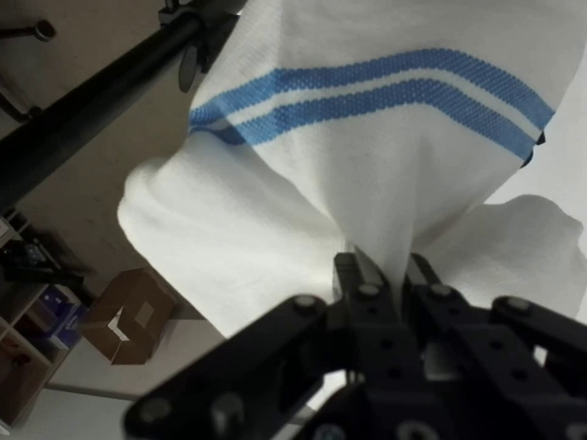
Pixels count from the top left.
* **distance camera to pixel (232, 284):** 18 cm.
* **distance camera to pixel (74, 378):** 218 cm.
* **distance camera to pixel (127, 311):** 203 cm.
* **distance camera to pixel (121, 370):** 218 cm.
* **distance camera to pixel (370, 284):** 13 cm.
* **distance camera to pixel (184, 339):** 226 cm.
